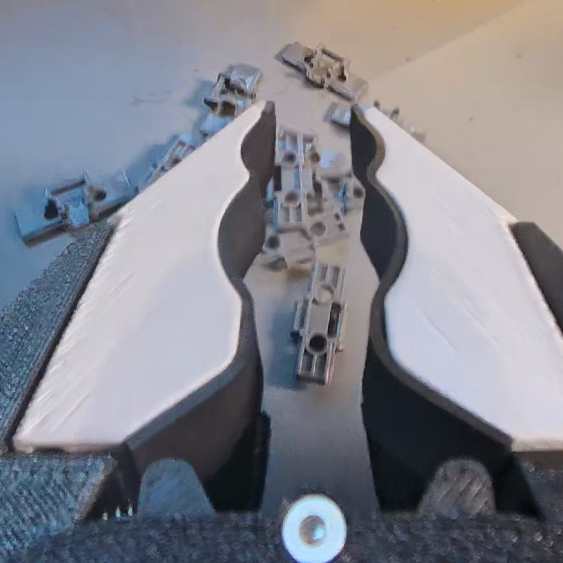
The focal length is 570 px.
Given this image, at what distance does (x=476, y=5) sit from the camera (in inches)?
9.58

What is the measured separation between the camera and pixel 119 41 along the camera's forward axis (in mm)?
228

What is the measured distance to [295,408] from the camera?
0.590 feet

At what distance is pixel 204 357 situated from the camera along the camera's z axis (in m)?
0.08

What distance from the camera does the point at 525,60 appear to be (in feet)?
0.76

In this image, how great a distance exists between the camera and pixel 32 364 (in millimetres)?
77
